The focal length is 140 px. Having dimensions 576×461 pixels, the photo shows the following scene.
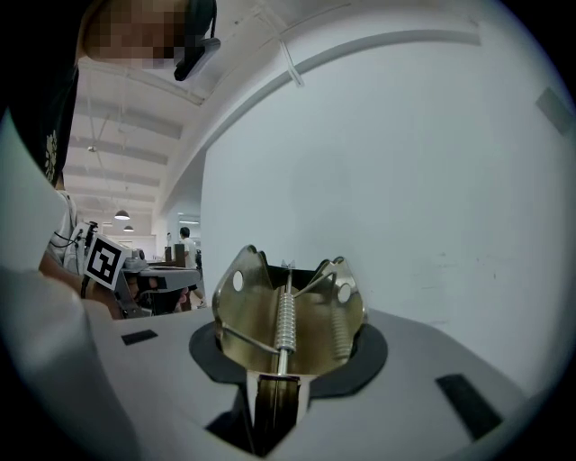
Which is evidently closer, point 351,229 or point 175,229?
point 351,229

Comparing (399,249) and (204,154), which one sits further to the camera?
(204,154)

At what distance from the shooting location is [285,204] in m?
0.53

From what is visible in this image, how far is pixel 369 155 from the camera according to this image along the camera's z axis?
14.06 inches

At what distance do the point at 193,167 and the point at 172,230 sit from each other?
348.1cm

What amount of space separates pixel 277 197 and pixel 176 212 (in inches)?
192.12

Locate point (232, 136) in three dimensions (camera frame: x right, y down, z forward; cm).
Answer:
(-41.0, -67.0, 82.6)

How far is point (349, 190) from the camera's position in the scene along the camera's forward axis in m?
0.39

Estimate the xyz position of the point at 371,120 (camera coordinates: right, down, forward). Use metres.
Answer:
(0.279, -0.372, 0.346)

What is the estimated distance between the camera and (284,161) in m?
0.54

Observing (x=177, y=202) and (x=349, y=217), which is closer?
(x=349, y=217)

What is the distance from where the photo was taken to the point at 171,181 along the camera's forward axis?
2.02m

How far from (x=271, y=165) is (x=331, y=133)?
293 mm

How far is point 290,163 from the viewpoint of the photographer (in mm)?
527

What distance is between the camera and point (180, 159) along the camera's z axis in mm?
1733

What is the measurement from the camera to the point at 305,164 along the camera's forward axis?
0.49m

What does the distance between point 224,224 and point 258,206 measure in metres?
0.32

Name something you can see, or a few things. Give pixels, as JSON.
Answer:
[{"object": "brass-coloured spring clip", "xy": [288, 320]}]
